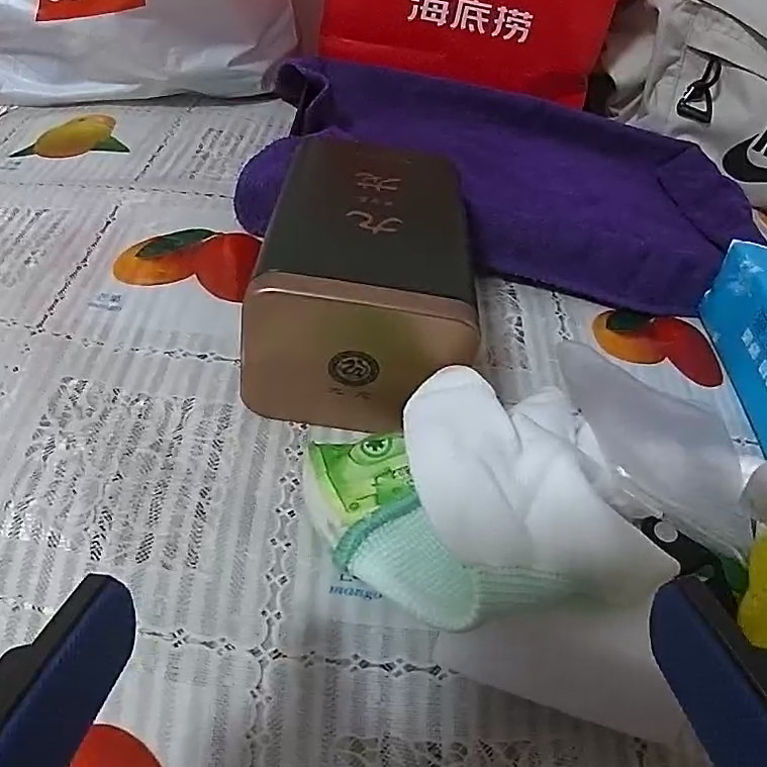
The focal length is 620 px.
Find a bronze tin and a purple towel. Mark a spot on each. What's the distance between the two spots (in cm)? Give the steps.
Bronze tin: pixel (364, 299), depth: about 19.6 cm
Purple towel: pixel (536, 178), depth: about 41.1 cm
Difference in the image plane: about 16.7 cm
Depth difference = 41.1 - 19.6 = 21.5 cm
Distance = sqrt(difference in the image plane^2 + depth difference^2) = sqrt(16.7^2 + 21.5^2) = 27.2 cm
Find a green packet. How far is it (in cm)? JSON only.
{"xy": [359, 476], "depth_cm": 19.3}
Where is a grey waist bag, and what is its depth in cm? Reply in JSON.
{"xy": [758, 137], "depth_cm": 44.7}
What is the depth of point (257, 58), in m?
0.402
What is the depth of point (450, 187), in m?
0.257
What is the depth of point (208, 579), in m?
0.185
